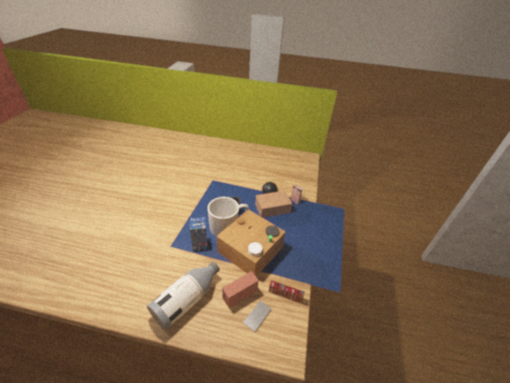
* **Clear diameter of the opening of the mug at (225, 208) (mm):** 83 millimeters
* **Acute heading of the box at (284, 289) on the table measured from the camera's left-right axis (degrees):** 20°
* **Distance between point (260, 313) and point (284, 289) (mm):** 80 millimeters
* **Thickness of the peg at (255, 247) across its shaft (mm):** 34 millimeters
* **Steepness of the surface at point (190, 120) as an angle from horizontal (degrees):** 90°
